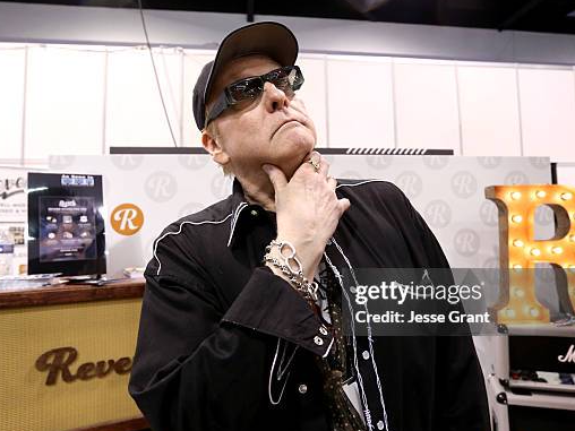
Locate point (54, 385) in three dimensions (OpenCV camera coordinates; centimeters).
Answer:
(-90, 66, 138)

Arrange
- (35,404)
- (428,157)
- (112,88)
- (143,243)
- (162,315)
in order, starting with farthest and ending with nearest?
(112,88), (428,157), (143,243), (35,404), (162,315)

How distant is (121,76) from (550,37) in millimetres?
5157

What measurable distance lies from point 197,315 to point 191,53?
3.88 metres

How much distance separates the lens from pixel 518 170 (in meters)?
2.75

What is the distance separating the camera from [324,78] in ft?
13.5

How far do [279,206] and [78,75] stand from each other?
3.97m

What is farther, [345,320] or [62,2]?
[62,2]

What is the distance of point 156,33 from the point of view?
13.7 feet

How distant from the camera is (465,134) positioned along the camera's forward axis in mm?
4263

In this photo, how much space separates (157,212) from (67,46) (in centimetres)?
275

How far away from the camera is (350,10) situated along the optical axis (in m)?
4.39

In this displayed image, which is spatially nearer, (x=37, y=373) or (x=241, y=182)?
(x=241, y=182)

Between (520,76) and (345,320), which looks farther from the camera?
(520,76)

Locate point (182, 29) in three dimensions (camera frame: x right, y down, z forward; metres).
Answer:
(-1.22, -2.15, 4.21)

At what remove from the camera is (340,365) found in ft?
2.75

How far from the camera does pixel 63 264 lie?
5.04 ft

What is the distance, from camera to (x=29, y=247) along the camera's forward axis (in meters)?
1.47

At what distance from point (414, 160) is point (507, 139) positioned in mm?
2303

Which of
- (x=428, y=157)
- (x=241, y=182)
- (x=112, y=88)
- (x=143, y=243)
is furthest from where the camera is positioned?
(x=112, y=88)

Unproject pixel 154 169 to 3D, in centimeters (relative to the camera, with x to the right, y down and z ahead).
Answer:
(-88, -31, 239)

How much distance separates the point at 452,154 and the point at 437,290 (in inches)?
82.0

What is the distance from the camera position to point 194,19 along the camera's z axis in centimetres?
423
